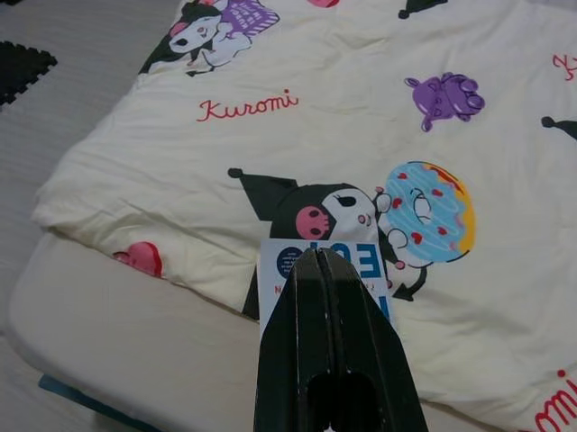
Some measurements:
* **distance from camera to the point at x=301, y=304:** 8.1 centimeters
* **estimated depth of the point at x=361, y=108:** 52.4 centimeters
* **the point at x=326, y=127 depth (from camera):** 50.5 centimeters
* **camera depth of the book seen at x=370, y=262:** 41.1 centimeters
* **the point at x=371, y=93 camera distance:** 53.6 centimeters
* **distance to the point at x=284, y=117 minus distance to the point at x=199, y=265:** 8.8 centimeters
